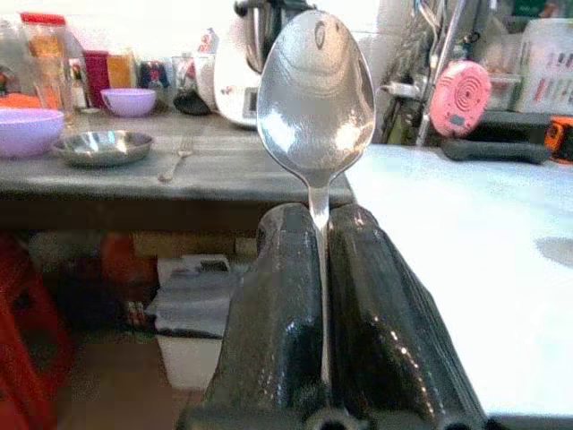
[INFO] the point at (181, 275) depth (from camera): 41.9 inches
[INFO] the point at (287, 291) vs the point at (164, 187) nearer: The point at (287, 291)
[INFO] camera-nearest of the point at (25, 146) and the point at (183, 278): The point at (25, 146)
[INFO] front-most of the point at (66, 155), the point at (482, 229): The point at (482, 229)
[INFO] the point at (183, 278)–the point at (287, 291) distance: 41.5 inches
